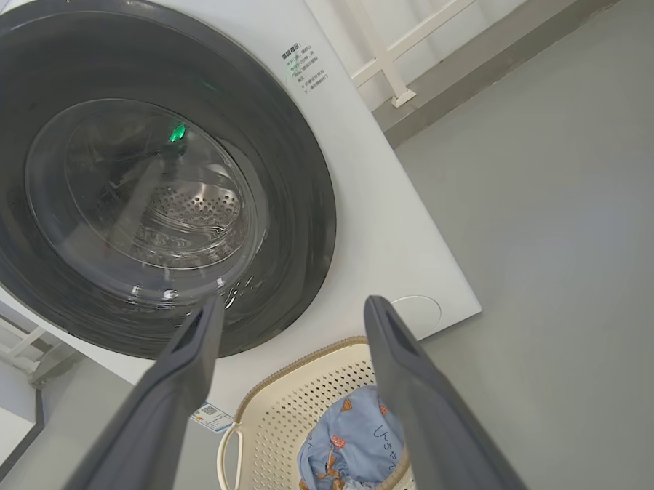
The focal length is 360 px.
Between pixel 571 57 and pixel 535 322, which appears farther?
pixel 571 57

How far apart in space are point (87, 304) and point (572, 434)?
2.054 ft

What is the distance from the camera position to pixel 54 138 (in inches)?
14.67

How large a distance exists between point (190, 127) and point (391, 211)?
0.253 meters

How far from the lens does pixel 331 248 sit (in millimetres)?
428

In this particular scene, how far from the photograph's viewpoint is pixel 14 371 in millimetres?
1308

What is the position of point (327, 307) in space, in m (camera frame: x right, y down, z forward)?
(-0.001, 0.093, 0.539)

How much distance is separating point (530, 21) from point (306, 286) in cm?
108.4

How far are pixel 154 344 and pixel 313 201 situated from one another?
320 mm

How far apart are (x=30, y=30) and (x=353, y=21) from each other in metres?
0.907

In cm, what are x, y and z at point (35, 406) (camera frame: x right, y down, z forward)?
(-114.3, 64.1, 125.9)

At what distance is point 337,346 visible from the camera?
548mm

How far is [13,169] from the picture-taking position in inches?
14.48

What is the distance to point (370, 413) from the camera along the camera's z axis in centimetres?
47.5

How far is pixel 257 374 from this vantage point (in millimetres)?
610

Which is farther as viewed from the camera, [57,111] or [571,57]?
[571,57]

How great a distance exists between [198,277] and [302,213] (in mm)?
207

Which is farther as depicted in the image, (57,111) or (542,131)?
(542,131)

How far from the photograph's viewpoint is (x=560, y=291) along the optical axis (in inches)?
21.72

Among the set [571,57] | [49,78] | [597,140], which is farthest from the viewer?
[571,57]

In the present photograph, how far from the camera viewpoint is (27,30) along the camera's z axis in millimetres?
273

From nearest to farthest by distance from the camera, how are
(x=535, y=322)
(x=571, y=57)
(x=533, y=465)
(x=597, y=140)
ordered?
(x=533, y=465) → (x=535, y=322) → (x=597, y=140) → (x=571, y=57)

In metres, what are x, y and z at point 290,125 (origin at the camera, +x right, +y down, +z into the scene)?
(-0.035, -0.113, 0.338)
